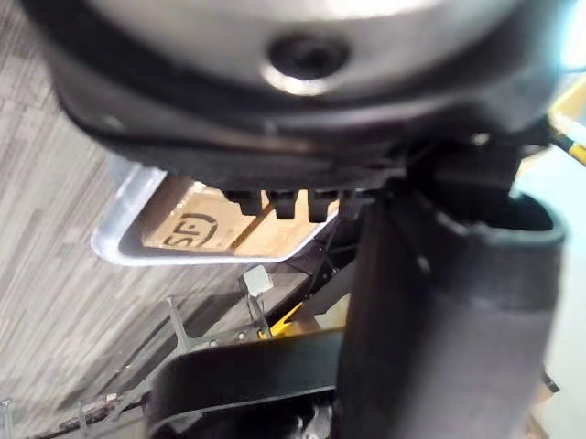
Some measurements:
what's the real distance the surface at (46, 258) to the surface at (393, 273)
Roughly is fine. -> Approx. 1.36 metres
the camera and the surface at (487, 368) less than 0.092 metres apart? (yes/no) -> Yes
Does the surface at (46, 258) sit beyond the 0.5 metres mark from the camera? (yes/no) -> Yes
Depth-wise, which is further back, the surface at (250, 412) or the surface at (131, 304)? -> The surface at (131, 304)
